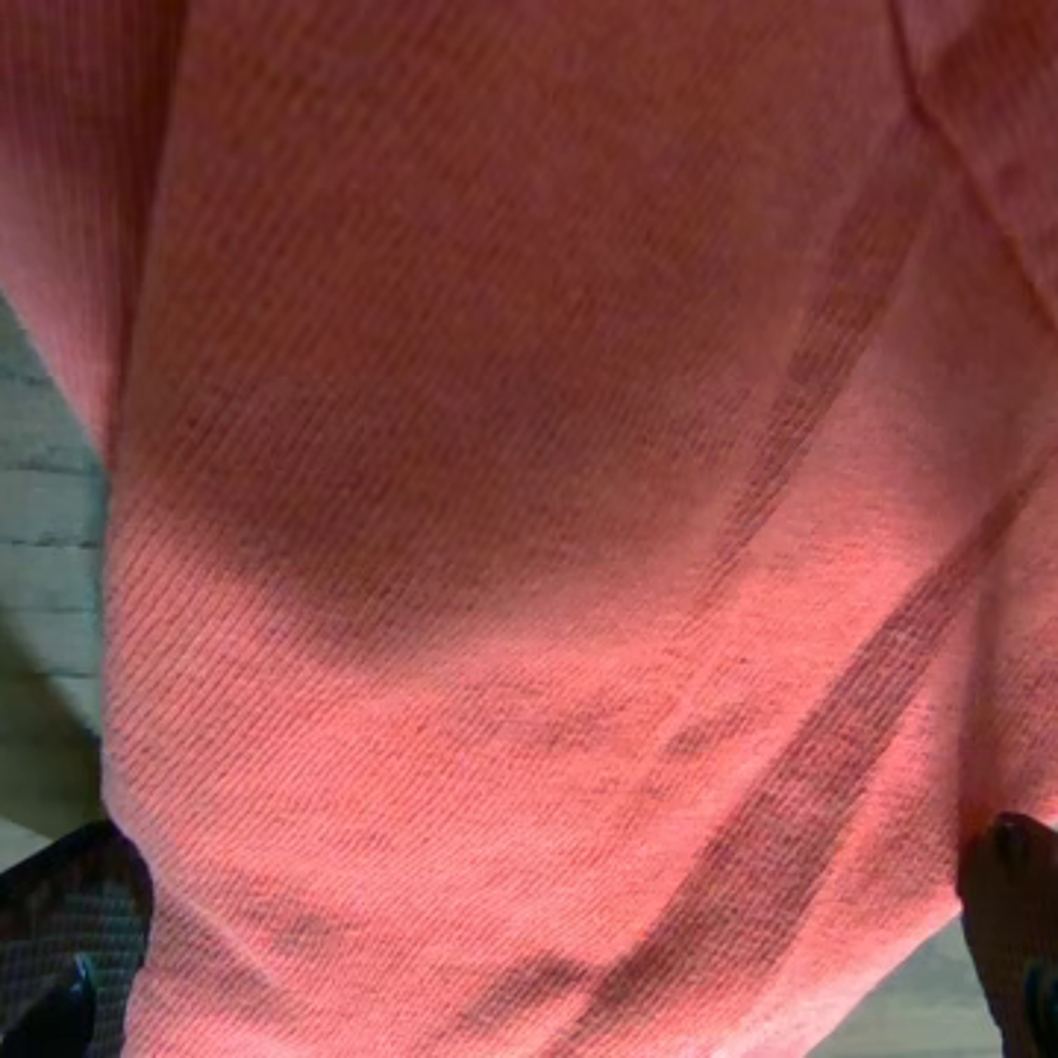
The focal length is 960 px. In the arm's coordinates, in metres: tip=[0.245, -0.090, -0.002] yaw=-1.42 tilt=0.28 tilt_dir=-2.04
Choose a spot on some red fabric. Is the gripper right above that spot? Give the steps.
Red fabric: at (783, 407)
Where the gripper would land: (542, 844)
Gap right in the image ~ 0.021 m
Gap up in the image ~ 0.045 m
Image right, in the arm's axes = (cos(yaw), sin(yaw)) = (cos(-1.42), sin(-1.42)) = (0.150, -0.989)
Image up, in the arm's axes = (-sin(yaw), cos(yaw)) = (0.989, 0.150)
Move = gap right * image right + gap up * image up = 0.021 * (0.150, -0.989) + 0.045 * (0.989, 0.150) = (0.048, -0.014) m
Target = tip + move = (0.245, -0.090) + (0.048, -0.014) = (0.293, -0.104) m
Distance to move = sqrt(0.048**2 + (-0.014)**2) = 0.050 m
Lined up (within 0.02 m)? 0.050 >= 0.02, so no
